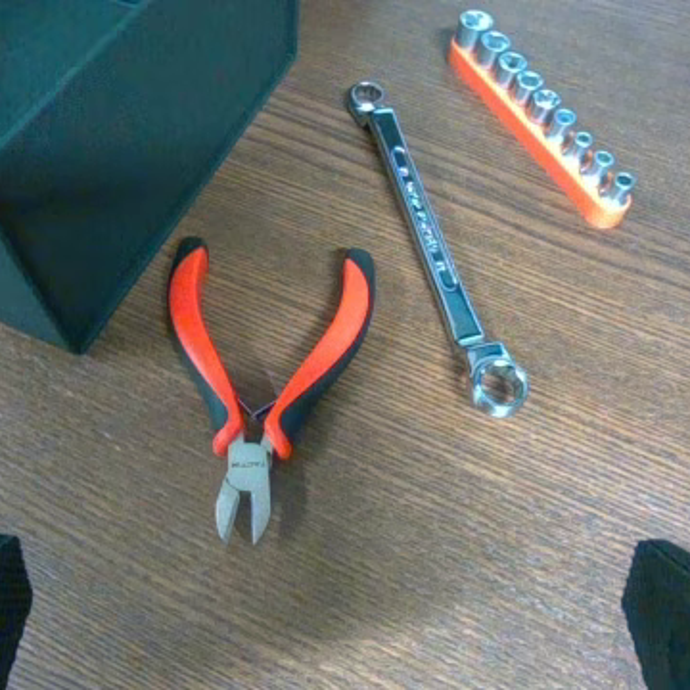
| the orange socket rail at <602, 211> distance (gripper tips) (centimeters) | 21 |
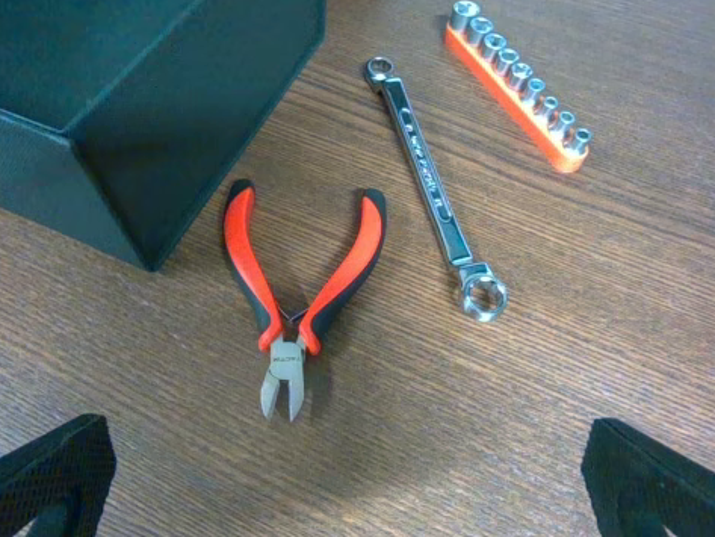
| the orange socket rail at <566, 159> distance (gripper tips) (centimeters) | 21 |
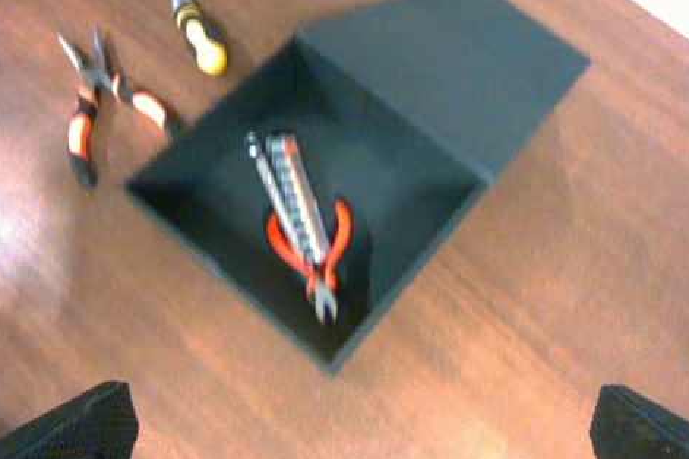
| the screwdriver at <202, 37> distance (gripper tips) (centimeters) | 43 |
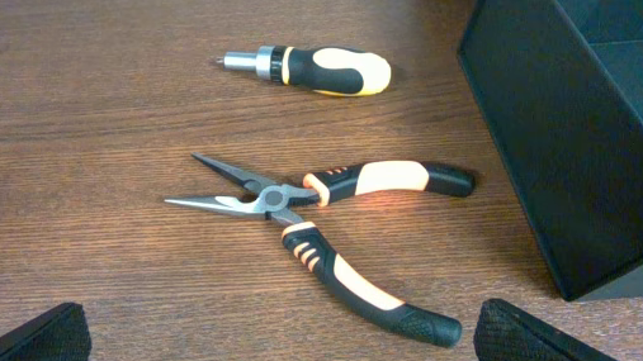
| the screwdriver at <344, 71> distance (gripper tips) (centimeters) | 19 |
